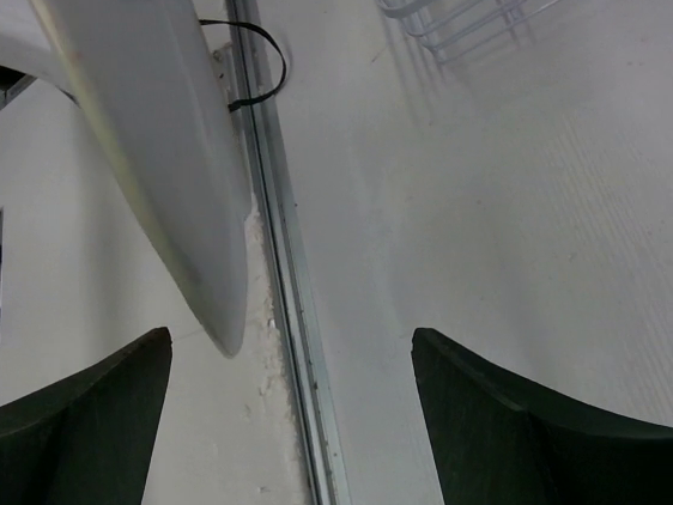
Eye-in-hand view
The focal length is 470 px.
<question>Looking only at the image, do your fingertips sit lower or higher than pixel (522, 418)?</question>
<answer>Higher.</answer>
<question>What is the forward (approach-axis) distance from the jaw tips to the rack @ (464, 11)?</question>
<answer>35.3 cm.</answer>
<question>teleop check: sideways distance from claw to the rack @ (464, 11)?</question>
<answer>Right: 15.2 cm.</answer>
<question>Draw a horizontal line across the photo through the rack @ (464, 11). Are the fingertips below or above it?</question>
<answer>Below.</answer>
